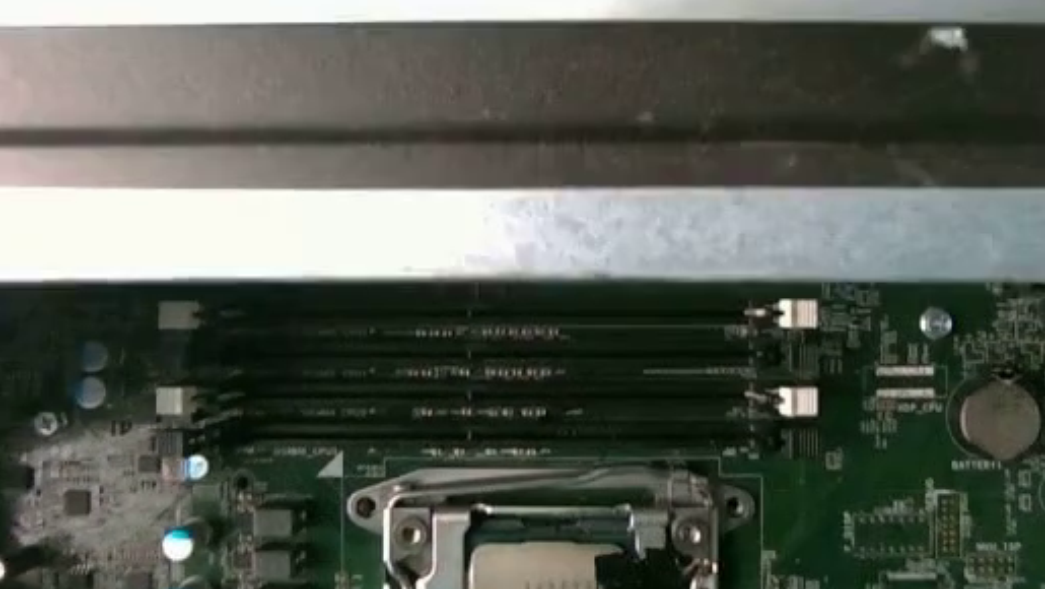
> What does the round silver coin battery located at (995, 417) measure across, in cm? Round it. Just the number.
2
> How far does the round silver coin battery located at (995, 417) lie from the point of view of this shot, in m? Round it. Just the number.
0.20
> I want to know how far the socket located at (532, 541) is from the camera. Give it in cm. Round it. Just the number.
20
